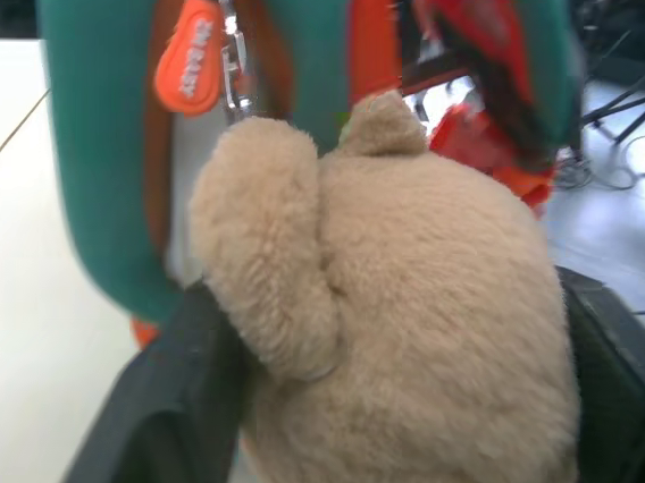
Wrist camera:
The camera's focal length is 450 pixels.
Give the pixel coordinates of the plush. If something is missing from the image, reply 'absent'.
<421, 342>
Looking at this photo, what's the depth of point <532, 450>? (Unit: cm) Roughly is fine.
6 centimeters
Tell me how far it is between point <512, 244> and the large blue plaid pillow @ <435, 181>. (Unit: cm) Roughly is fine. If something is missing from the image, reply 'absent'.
absent
